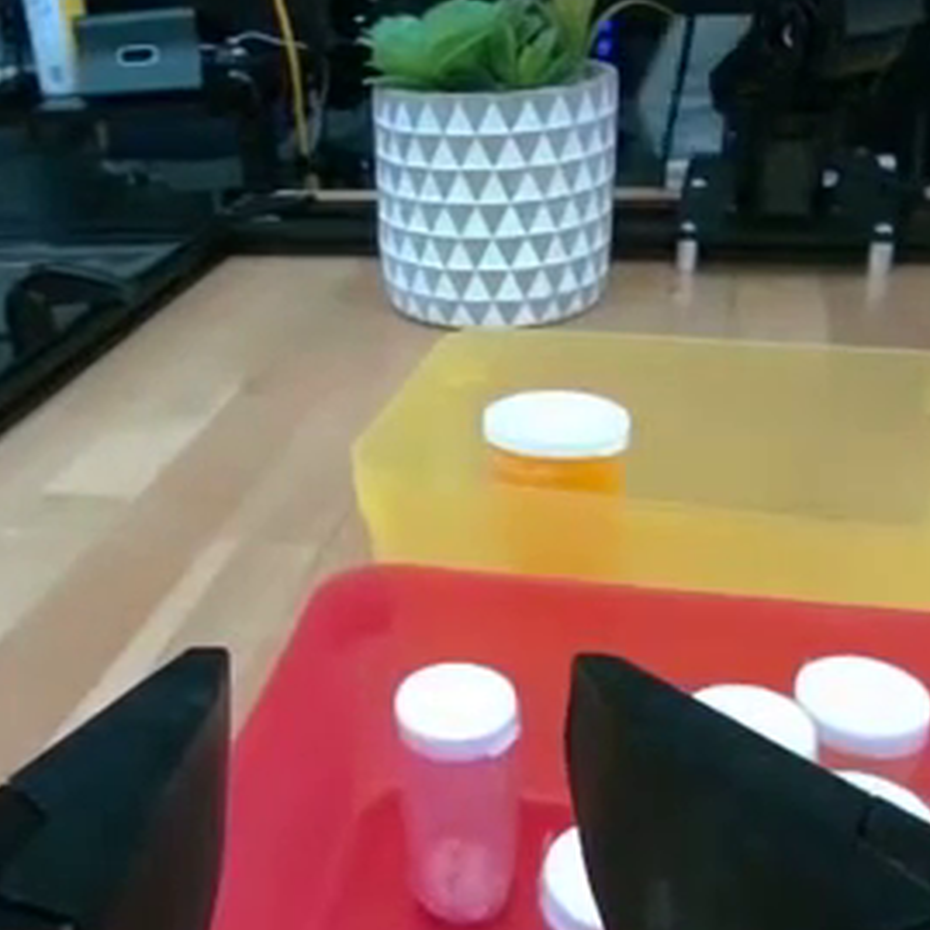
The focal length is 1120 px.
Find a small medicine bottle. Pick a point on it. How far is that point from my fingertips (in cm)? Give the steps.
Where the fingertips would meet: at (407, 712), depth ≈ 11.0 cm
Small medicine bottle: at (458, 696), depth ≈ 24.6 cm
Forward = object depth − fingertip depth = 24.6 − 11.0 = 13.6 cm
Right of the fingertips ≈ 2.4 cm
Down from the fingertips ≈ 2.1 cm
Distance = √(forward² + right² + down²) = √(13.6² + 2.4² + 2.1²) = 14.0 cm
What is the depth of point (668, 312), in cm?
61.8
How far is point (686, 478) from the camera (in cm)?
42.1
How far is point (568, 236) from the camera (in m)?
0.601
